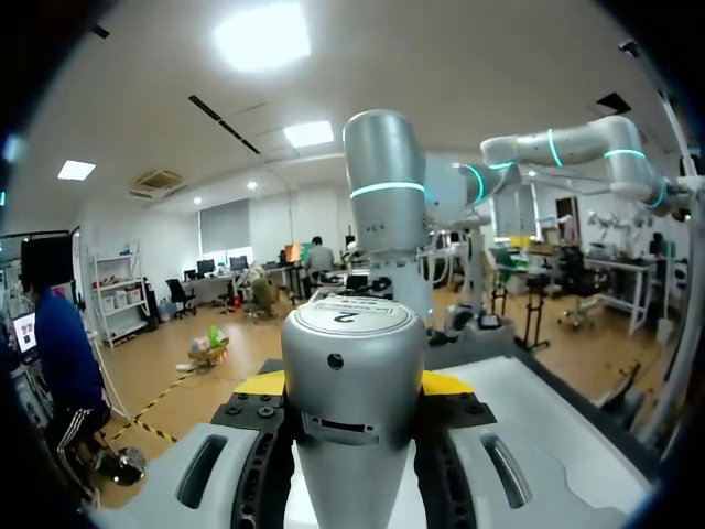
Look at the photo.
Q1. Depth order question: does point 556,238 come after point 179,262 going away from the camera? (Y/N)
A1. N

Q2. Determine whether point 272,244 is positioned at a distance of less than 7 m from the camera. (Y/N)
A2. Y

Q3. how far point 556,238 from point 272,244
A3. About 5.51 m

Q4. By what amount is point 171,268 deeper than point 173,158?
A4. About 1.78 m

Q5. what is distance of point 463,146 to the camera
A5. About 3.31 m

